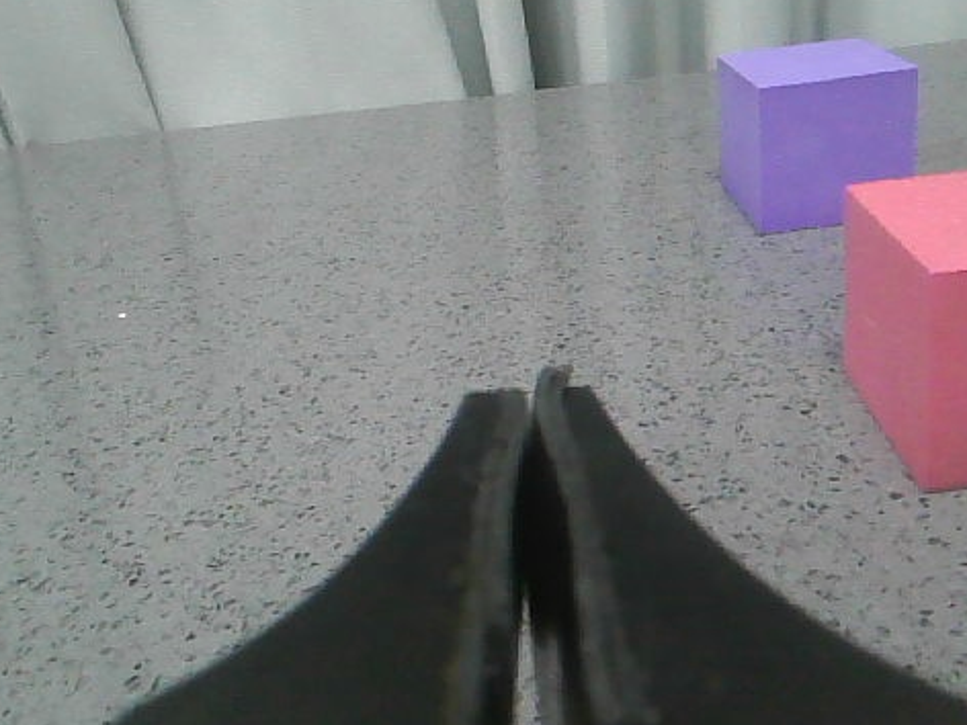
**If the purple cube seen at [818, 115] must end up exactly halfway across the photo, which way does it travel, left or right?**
left

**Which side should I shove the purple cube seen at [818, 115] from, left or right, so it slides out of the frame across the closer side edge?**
left

